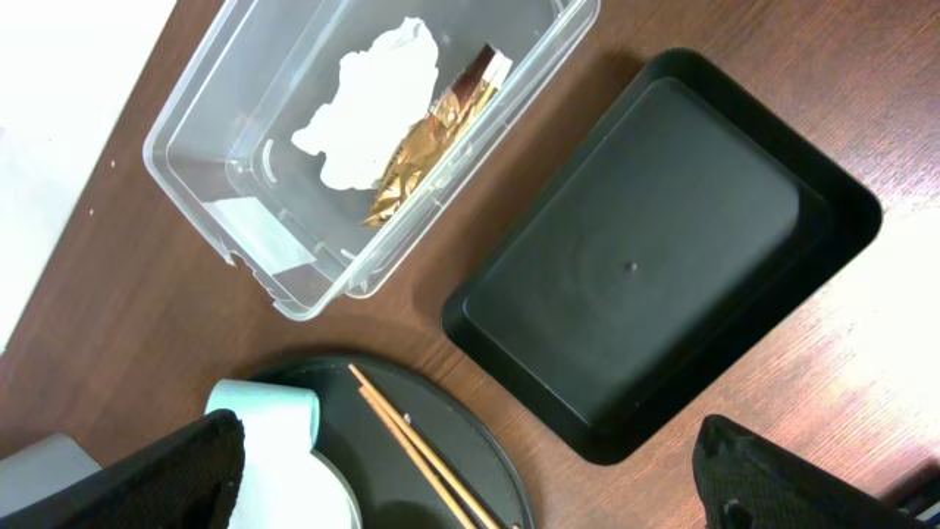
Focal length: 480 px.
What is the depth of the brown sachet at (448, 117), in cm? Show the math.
Real span ≈ 15.4 cm
Endpoints: (372, 207), (502, 55)
Apparent span = √((502 − 372)² + (207 − 55)²) = 200 px
Distance from the camera = focal length × real span / apparent span = 480 × 15.4 / 200 = 37.0 cm
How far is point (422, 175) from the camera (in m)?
0.379
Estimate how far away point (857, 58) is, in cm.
32.7
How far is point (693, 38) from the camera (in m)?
0.349
